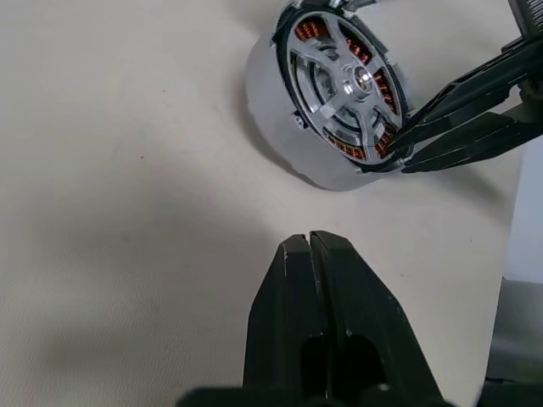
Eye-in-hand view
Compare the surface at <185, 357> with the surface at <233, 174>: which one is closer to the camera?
The surface at <185, 357>.

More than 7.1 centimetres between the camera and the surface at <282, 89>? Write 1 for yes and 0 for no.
1

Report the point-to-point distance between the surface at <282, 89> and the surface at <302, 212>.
5.5 centimetres.

